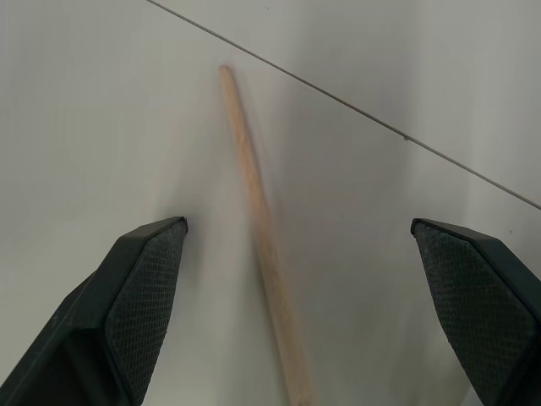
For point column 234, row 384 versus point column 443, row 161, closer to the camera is point column 234, row 384.
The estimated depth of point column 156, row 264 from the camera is 77 mm.
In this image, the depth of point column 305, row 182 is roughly 114 mm.
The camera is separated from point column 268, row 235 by 107 mm.
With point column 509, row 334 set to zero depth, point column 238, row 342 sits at 38 mm.
